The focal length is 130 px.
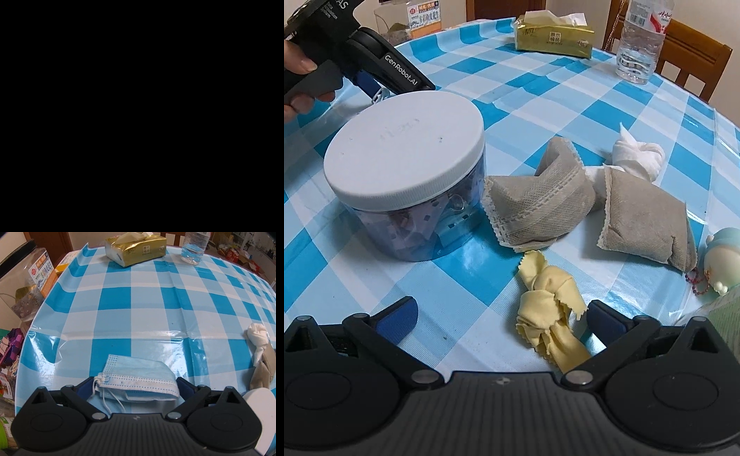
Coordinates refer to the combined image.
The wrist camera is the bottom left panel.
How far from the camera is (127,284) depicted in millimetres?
219

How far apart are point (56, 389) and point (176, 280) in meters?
0.282

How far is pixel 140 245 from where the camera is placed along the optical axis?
0.702 ft

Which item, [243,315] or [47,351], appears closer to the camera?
[47,351]

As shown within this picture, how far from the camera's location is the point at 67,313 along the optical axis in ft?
0.629

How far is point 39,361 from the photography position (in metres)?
0.135

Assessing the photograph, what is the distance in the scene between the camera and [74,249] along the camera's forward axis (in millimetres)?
1292

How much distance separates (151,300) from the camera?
20.2 cm

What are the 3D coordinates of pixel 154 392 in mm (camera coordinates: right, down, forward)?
(17, 45, 120)

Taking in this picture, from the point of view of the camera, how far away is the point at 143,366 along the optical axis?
139 mm

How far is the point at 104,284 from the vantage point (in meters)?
0.220

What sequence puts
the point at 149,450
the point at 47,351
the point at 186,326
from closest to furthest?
the point at 149,450 < the point at 47,351 < the point at 186,326

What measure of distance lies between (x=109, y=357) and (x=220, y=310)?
21.3 centimetres

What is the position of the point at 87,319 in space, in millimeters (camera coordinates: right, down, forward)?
(-77, -44, 186)

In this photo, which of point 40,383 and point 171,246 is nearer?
point 40,383

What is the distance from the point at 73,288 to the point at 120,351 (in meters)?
0.175

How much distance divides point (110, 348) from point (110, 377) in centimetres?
5.3
